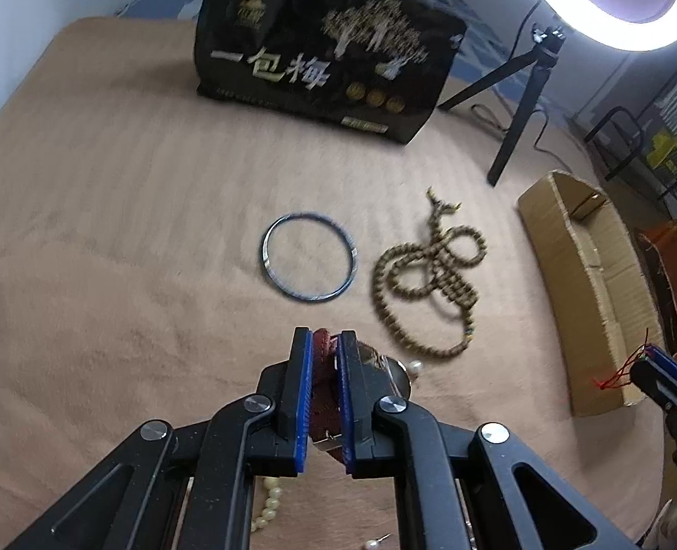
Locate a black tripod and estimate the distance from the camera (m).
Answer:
(530, 97), 0.291 m

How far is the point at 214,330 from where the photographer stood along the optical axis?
198 mm

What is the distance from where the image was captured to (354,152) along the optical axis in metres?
0.303

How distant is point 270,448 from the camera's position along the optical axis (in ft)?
0.210

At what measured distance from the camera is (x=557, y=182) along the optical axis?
0.318m

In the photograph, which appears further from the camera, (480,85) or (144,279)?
(480,85)

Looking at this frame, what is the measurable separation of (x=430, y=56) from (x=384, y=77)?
4.9cm

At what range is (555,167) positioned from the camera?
44.9cm

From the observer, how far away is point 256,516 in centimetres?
15.8

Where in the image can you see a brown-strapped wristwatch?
(322, 400)

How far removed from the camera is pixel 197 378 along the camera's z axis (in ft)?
0.598

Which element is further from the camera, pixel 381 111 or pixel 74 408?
pixel 381 111

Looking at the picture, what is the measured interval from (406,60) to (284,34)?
112mm

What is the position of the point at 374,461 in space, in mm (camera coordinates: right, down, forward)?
(8, 40, 64)

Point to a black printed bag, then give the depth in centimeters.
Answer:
(322, 60), 25.6 centimeters

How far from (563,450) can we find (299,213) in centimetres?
33.1

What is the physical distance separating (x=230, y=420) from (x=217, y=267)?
0.163 metres

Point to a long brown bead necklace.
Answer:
(435, 276)

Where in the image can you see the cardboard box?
(586, 282)

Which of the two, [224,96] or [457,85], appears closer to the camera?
[224,96]

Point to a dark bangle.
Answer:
(309,256)

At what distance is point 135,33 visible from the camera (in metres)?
0.293

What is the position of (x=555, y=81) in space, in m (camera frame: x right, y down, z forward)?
(1.314, -1.112, 1.413)
